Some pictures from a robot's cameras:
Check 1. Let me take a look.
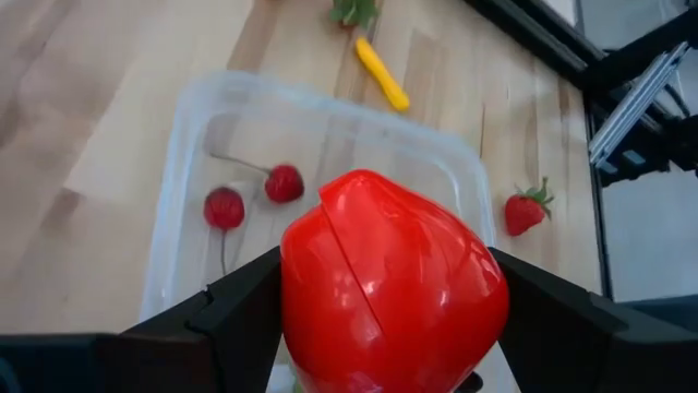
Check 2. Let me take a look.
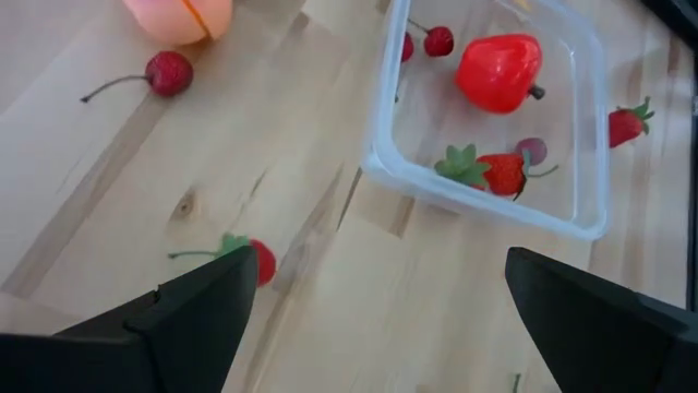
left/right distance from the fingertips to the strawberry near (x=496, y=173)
9.4 centimetres right

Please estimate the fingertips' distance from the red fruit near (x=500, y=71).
20.0 centimetres

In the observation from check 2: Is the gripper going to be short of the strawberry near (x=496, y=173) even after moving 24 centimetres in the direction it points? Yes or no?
no

